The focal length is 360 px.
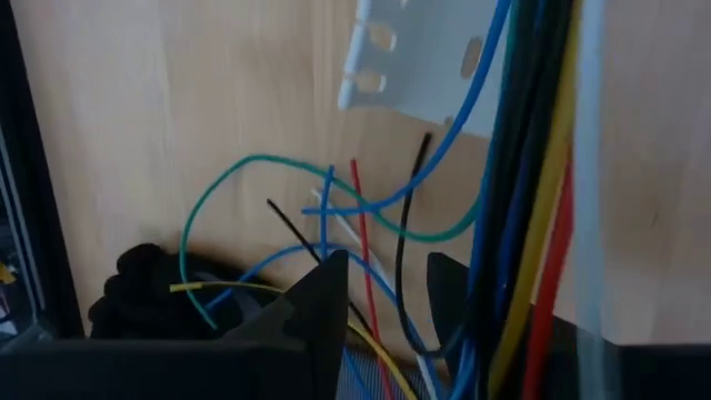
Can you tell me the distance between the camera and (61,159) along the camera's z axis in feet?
0.78

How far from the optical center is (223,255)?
197 millimetres

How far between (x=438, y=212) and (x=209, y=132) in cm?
12.2

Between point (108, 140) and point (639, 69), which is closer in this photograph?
point (639, 69)

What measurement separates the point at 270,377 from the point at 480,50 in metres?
0.12

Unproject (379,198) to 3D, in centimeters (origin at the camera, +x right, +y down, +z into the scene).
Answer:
(0.9, -0.2, 15.3)

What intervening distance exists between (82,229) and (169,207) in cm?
9.1

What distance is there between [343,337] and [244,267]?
0.379 feet

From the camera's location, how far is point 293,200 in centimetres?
17.0

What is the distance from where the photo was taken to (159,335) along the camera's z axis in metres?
0.18

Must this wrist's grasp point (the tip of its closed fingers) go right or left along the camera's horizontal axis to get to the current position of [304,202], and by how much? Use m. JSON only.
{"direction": "left", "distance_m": 0.035}

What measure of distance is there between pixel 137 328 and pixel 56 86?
0.16 metres

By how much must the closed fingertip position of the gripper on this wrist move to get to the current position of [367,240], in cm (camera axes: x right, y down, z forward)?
(-0.6, -0.3, 5.0)

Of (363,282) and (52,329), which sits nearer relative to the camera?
(363,282)

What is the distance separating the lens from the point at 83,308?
0.871 ft

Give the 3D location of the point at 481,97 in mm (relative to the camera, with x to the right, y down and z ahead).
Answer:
(44, -38, 128)

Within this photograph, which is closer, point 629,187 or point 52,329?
point 629,187

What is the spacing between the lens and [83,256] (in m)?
0.25

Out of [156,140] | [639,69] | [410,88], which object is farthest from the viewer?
[156,140]

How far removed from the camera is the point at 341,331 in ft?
0.29

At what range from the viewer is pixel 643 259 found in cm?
11.8

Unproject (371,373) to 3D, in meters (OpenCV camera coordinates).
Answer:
(0.006, 0.078, 0.164)

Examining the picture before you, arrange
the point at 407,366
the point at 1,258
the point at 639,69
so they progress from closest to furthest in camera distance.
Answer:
the point at 639,69, the point at 407,366, the point at 1,258

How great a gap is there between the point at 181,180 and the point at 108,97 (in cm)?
7.0

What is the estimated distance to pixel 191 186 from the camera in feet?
0.64

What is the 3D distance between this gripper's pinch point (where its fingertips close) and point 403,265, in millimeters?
46

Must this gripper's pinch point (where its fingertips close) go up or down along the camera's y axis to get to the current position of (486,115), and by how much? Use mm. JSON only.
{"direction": "up", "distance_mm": 51}
